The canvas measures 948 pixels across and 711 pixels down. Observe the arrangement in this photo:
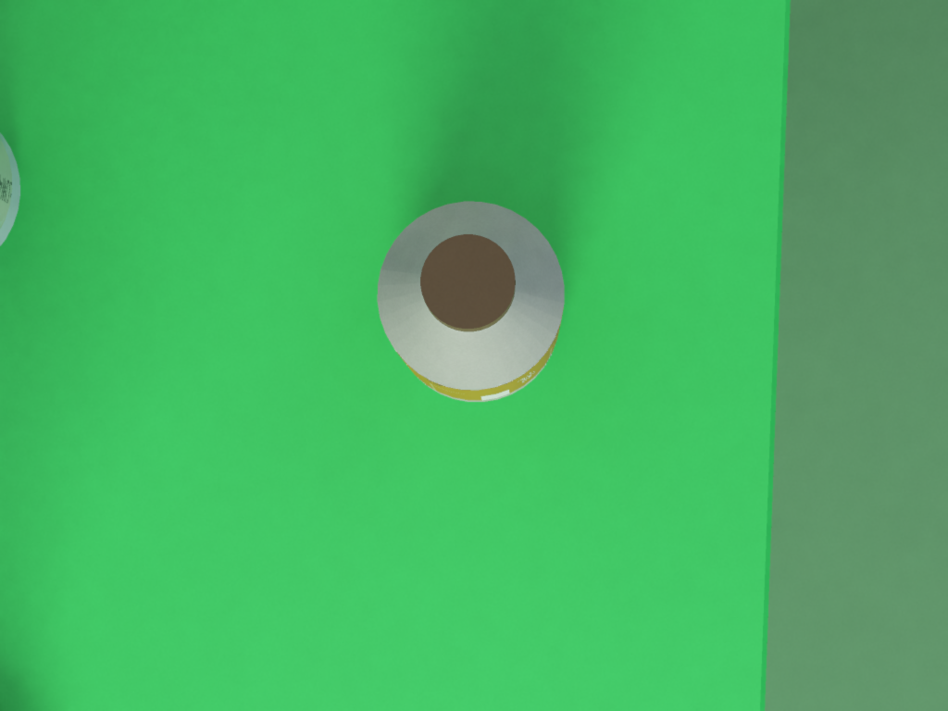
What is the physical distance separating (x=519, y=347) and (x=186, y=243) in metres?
0.176

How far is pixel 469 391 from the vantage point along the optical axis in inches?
32.12

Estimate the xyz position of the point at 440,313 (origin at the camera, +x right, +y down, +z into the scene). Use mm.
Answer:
(-11, -13, 752)

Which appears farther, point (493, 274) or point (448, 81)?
point (448, 81)

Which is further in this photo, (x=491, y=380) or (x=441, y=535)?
(x=441, y=535)

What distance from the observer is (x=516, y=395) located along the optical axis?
898mm

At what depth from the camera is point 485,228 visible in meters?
0.782

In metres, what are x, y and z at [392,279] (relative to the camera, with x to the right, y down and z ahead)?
(-0.027, -0.025, 0.790)

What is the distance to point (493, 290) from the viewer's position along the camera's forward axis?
2.467 ft

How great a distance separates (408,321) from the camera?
0.783m

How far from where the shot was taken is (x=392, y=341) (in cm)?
79.6

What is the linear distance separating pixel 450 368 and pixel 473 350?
0.045 ft

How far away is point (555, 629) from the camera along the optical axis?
892 millimetres

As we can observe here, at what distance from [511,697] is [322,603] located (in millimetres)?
79

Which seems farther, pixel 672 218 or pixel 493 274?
pixel 672 218

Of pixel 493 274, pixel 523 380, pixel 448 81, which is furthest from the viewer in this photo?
pixel 448 81

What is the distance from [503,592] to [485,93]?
188 mm

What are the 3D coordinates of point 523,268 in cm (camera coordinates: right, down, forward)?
(1.6, -2.8, 77.8)

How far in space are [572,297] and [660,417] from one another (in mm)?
56

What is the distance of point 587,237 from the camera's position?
901 millimetres

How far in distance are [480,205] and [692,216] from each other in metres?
0.132

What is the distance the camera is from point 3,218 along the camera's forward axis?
88.7 cm

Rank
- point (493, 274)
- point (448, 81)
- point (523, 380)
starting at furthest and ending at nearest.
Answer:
1. point (448, 81)
2. point (523, 380)
3. point (493, 274)
